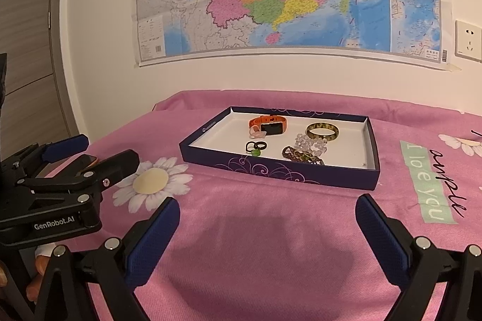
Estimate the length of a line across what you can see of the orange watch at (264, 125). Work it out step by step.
Real span: about 7.4 cm
Edge pixels: (248, 125), (286, 125)
Apparent span = 286 - 248 = 38 px
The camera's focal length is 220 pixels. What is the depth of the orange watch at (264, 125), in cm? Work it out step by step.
Distance from the camera = focal length * real span / apparent span = 220 * 7.4 / 38 = 42.8 cm
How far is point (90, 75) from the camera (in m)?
0.80
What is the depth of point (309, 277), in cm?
15.7
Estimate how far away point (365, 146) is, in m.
0.35
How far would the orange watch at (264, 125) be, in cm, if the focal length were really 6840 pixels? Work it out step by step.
Distance from the camera = focal length * real span / apparent span = 6840 * 7.4 / 38 = 1332.0 cm
